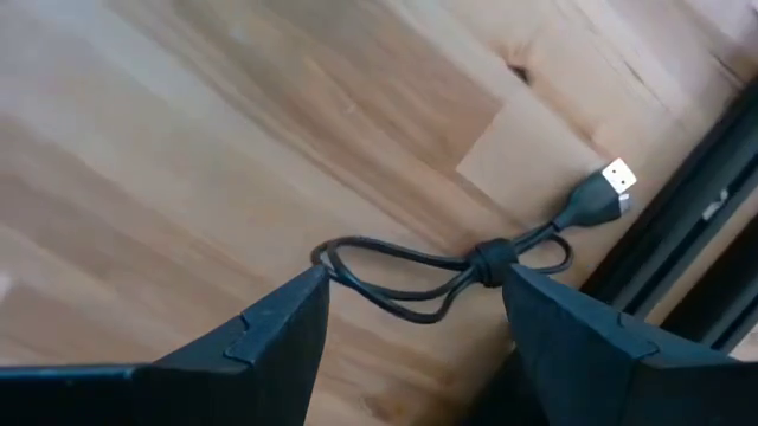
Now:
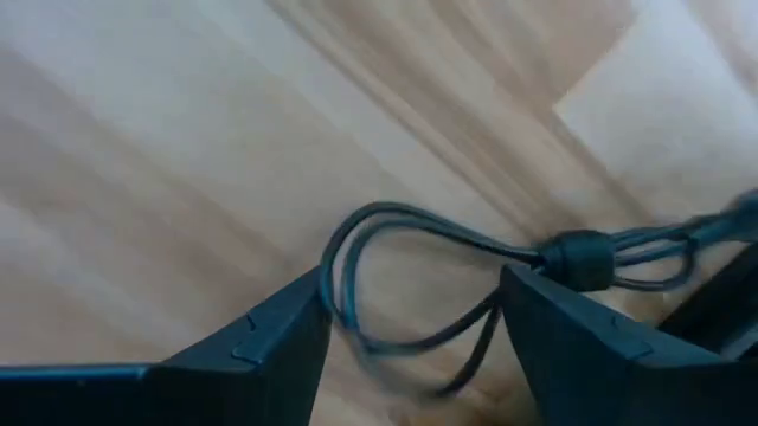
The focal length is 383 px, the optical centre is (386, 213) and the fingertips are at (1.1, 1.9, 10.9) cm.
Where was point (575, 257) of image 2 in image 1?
[492, 259]
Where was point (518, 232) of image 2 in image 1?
[443, 253]
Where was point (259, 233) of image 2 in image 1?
[255, 270]
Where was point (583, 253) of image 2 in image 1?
[498, 255]
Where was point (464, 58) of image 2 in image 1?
[390, 142]
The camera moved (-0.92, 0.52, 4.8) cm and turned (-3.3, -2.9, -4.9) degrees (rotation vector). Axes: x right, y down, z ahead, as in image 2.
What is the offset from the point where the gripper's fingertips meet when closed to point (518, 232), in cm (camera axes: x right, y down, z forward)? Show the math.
Match in image 1: (443, 253)
Lens distortion: small
Corrected for the turn = (443, 253) rotated by (3.3, 2.9, 4.9) degrees = (460, 237)
Parallax in x = 460 − 518 = -58 px
Pixels from centre = 460 − 386 = 74 px
Depth = (focal length × move right − pixels from centre × move ahead) ÷ parallax = (383 × (-0.92) − 74 × 4.8) ÷ (-58) = (-352.36 − 355.2) ÷ (-58) = -707.56 ÷ (-58) = 12.2 cm
Right of the camera = (x − centre x) × depth ÷ focal length = (518 − 386) × 12.2 ÷ 383 = 4.2 cm
Down from the camera = (y − centre y) × depth ÷ focal length = (232 − 213) × 12.2 ÷ 383 = 0.6 cm
From the fingertips = (right, down, depth) − fingertips = (4.2, 0.6, 12.2) − (1.1, 1.9, 10.9) = (3.1, -1.3, 1.3) cm
Is that point where the fingertips would close? no
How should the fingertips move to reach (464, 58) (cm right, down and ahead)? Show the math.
Match in image 1: (390, 142)
Lens distortion: small
Corrected for the turn = (390, 142) rotated by (3.3, 2.9, 4.9) degrees = (417, 120)
Parallax in y = 120 − 58 = 62 px
Pixels from centre = 120 − 213 = -93 px
Depth = (focal length × move down − pixels from centre × move ahead) ÷ parallax = (383 × 0.52 − (-93) × 4.8) ÷ 62 = (199.16 − (-446.4)) ÷ 62 = 645.56 ÷ 62 = 10.4 cm
Right of the camera = (x − centre x) × depth ÷ focal length = (464 − 386) × 10.4 ÷ 383 = 2.1 cm
Down from the camera = (y − centre y) × depth ÷ focal length = (58 − 213) × 10.4 ÷ 383 = -4.2 cm
From the fingertips = (right, down, depth) − fingertips = (2.1, -4.2, 10.4) − (1.1, 1.9, 10.9) = (1.0, -6.1, -0.5) cm
Is that point where the fingertips would close? no
